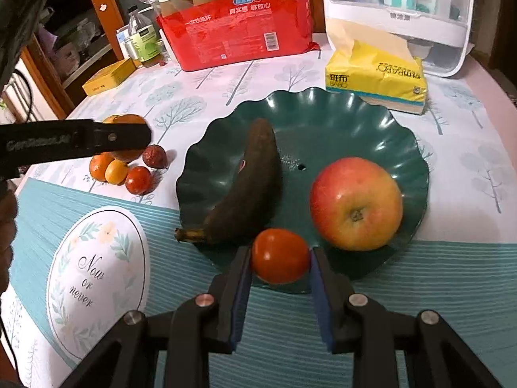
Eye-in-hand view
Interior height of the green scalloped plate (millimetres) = 20
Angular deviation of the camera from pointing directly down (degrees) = 37
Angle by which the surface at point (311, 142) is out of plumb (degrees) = 89
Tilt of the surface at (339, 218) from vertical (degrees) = 48
